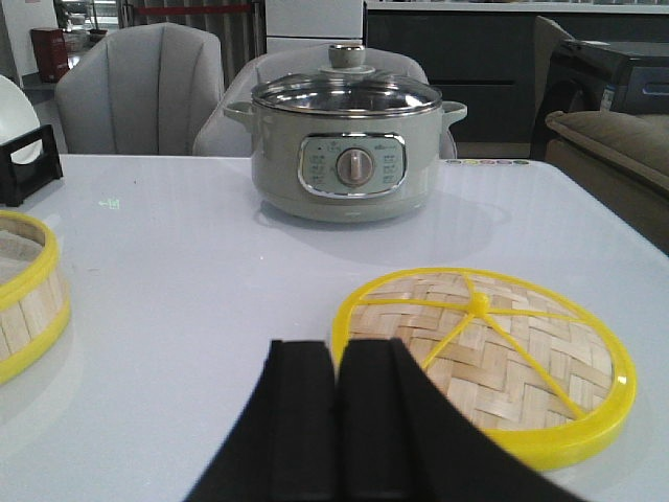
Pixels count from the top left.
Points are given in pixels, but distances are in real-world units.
point-to-point distance pixel (264, 458)–pixel (293, 370): 0.026 metres
depth at pixel (293, 370): 0.102 metres
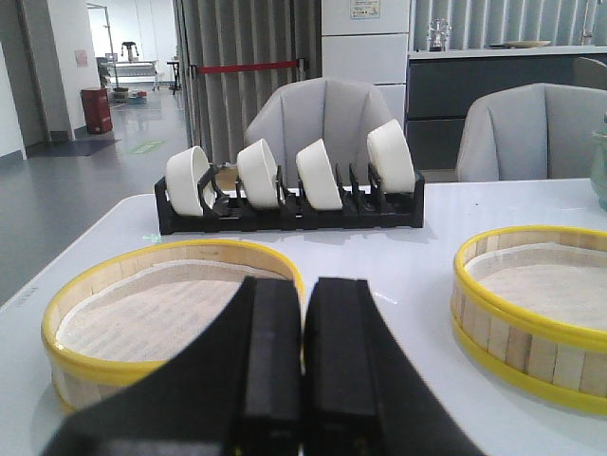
point-to-point distance pixel (355, 41)–pixel (453, 372): 3.002 metres
depth at pixel (312, 365): 0.084 metres
